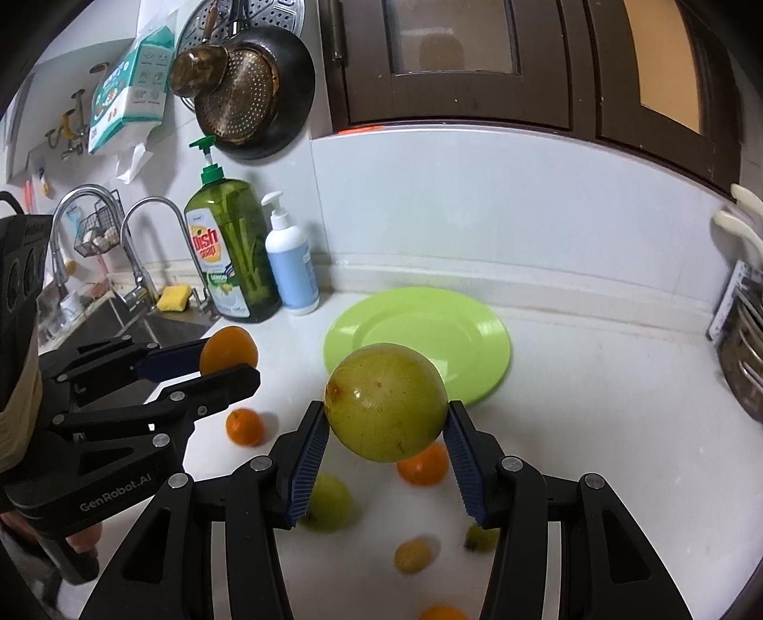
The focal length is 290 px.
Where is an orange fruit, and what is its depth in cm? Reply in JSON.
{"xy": [231, 347], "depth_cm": 13.6}
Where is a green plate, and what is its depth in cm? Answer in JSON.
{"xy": [462, 336], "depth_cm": 35.8}
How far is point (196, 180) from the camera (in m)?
0.425
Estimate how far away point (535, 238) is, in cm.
35.2
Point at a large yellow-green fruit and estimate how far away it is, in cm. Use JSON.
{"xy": [385, 403], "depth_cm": 9.6}
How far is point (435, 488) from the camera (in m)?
0.220
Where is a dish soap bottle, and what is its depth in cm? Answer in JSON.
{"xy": [287, 248], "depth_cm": 36.7}
